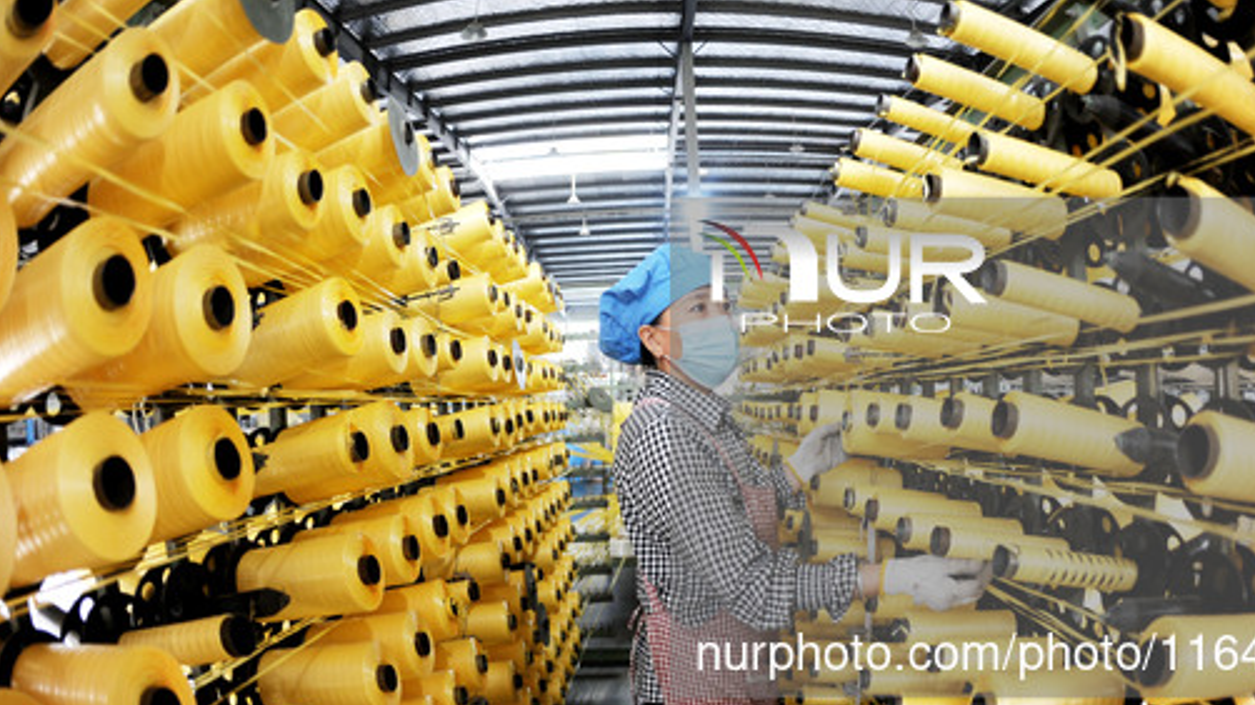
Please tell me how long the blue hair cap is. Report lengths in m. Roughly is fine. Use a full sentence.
The estimate for the length of the blue hair cap is 0.3 m.

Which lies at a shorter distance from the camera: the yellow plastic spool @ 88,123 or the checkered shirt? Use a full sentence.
The yellow plastic spool @ 88,123 and the checkered shirt differ in depth, and the closer of them is the yellow plastic spool.

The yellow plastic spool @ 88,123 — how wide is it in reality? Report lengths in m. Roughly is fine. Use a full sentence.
Width-wise, the yellow plastic spool @ 88,123 comes in at 0.1 m.

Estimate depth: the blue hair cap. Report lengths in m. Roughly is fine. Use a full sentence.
The distance between the lens and the blue hair cap is 1.9 m.

